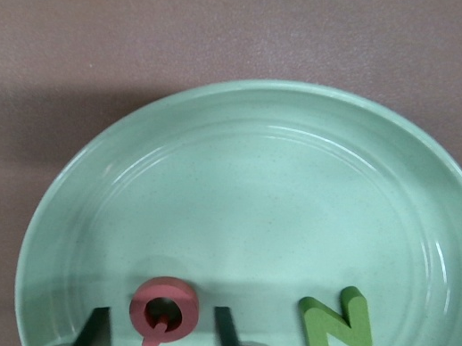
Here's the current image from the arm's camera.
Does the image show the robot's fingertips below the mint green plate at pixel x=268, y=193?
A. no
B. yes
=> B. yes
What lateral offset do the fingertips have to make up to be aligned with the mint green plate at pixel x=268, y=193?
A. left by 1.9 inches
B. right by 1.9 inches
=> B. right by 1.9 inches
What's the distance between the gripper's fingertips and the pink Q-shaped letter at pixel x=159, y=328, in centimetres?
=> 0.2 centimetres
